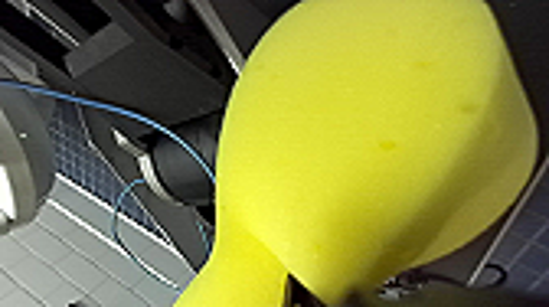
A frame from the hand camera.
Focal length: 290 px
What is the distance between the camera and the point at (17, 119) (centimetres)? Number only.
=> 46.1
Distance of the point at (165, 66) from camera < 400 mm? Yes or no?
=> yes
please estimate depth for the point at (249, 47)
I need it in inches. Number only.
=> 8.1
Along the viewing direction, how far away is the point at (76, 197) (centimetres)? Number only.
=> 106.1
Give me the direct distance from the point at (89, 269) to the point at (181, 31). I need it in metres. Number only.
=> 0.935
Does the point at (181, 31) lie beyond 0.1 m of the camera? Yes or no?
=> yes
